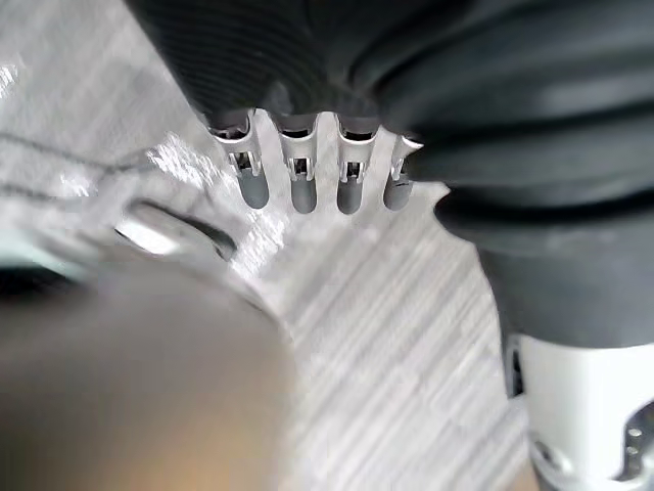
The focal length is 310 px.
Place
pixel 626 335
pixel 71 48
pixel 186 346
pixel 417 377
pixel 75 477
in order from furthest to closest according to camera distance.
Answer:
1. pixel 417 377
2. pixel 71 48
3. pixel 186 346
4. pixel 75 477
5. pixel 626 335

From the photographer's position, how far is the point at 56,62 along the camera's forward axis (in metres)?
0.471

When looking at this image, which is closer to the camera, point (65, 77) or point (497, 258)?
point (497, 258)

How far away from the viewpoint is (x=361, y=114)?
0.283 feet

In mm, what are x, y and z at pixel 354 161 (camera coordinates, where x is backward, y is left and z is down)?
(-150, -9, -47)

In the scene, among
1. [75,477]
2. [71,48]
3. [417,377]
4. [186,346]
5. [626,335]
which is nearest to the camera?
[626,335]

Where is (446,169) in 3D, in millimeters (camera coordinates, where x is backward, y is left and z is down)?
(-58, -21, -17)

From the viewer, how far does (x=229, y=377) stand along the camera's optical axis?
0.139 m

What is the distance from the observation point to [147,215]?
52.8cm

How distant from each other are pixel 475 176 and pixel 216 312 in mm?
141

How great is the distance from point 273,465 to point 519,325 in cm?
12.7

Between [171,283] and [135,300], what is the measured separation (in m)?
0.021

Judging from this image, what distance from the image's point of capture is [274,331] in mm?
190

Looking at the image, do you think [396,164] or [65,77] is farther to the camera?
[65,77]

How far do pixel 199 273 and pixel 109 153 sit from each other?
0.477 metres

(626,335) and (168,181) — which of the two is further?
(168,181)

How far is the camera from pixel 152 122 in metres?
0.510

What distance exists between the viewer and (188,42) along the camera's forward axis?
64mm

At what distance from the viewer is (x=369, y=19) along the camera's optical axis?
49mm

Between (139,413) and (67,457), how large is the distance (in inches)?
0.84

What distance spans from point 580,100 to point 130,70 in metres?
0.638

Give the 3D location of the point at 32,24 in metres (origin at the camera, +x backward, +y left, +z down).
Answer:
(-0.454, 0.463, -0.357)

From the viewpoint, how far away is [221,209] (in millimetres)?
559
